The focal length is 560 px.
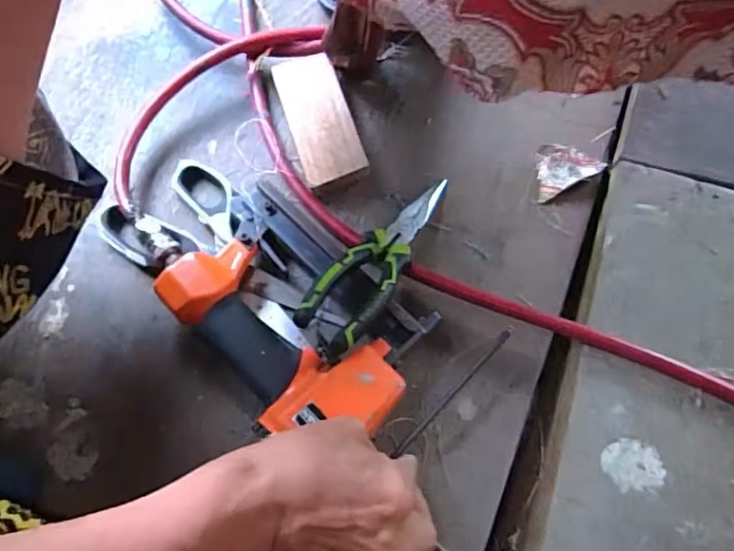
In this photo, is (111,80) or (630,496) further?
(111,80)

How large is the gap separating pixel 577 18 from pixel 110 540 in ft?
1.02

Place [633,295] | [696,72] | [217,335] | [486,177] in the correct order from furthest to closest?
[486,177]
[633,295]
[217,335]
[696,72]

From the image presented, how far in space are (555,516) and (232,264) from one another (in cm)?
30.7

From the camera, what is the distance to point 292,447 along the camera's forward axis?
1.016 feet

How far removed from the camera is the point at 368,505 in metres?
0.31

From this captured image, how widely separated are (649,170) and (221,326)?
1.286 ft

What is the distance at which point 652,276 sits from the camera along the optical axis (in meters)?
0.47

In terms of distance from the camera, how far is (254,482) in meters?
0.29

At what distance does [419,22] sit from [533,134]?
0.28 meters

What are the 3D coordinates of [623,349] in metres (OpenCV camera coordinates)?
(0.198, 0.057, 0.435)

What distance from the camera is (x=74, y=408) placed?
0.44 m

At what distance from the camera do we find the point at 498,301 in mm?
453

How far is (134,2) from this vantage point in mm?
565

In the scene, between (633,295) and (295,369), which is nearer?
(295,369)

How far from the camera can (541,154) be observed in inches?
20.10

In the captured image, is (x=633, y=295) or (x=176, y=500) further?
(x=633, y=295)

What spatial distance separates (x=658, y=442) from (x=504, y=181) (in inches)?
9.67

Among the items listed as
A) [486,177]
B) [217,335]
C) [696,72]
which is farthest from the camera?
[486,177]

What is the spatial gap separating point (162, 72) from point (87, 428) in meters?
0.33

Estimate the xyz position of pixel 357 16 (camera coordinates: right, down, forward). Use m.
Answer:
(-0.008, -0.209, 0.455)

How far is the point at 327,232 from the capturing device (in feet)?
1.57

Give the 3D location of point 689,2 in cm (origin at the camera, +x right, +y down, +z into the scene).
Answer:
(13.5, -11.5, 23.6)
